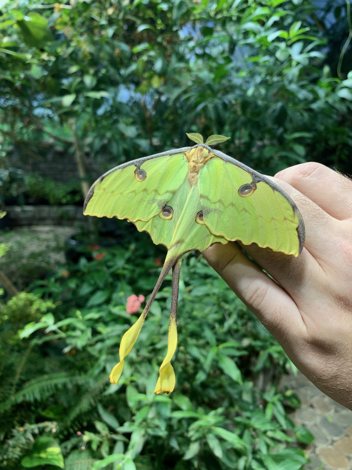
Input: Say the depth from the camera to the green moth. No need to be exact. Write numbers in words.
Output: Eighteen centimetres
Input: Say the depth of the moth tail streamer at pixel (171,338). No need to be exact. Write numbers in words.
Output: Sixteen centimetres
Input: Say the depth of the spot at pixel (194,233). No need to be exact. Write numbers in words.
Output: Eighteen centimetres
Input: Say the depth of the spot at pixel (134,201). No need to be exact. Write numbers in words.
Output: Nineteen centimetres
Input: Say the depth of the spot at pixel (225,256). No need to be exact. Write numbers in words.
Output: Twenty-one centimetres
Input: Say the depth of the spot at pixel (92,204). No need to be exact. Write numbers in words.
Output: Nineteen centimetres
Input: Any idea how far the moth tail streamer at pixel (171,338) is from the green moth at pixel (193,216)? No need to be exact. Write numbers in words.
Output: Six centimetres
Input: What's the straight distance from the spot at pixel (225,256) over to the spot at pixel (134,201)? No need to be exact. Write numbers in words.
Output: Six centimetres
